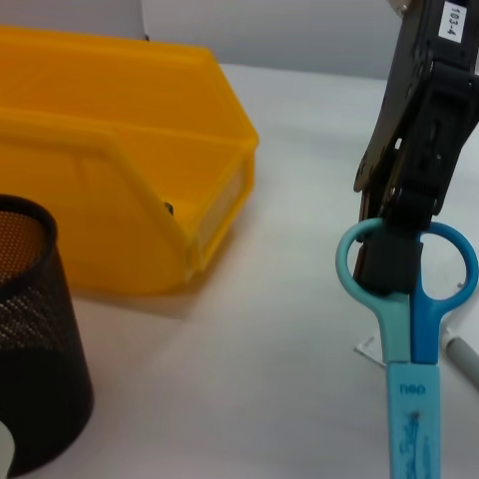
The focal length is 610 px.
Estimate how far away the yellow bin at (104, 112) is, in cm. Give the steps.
Physical span ≈ 17.4 cm
Edges: (102, 289), (128, 40)
Span in the image = √((128 - 102)² + (289 - 40)²) = 250 px
Distance from the camera = focal length · physical span / span in the image = 610 · 17.4 / 250 = 42.5 cm
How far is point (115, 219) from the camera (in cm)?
34.3
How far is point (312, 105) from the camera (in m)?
0.66
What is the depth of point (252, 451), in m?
0.30
